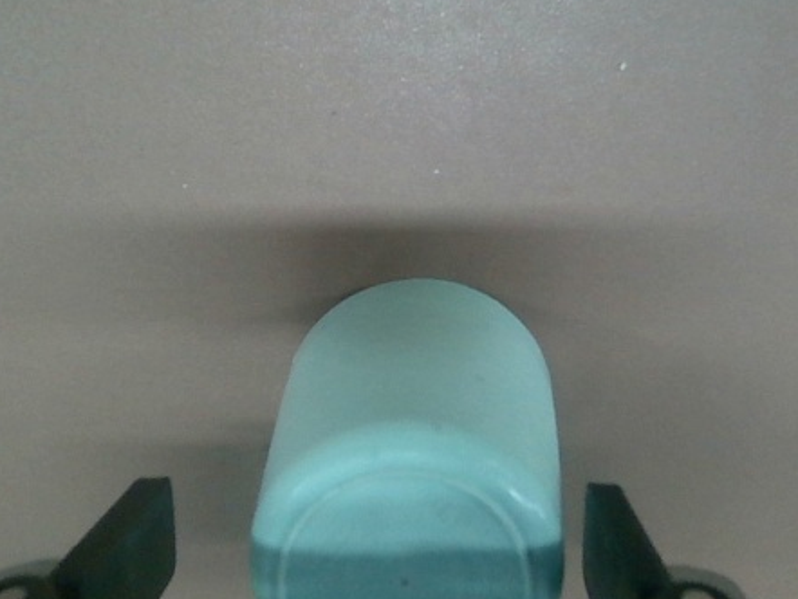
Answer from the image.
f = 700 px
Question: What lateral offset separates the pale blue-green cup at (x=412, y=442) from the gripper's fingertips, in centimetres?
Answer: right by 0.7 cm

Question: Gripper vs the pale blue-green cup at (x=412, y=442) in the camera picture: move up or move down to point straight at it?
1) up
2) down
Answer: 1

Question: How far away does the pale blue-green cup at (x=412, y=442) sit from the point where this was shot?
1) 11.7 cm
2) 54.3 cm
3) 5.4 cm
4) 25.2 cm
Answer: 1

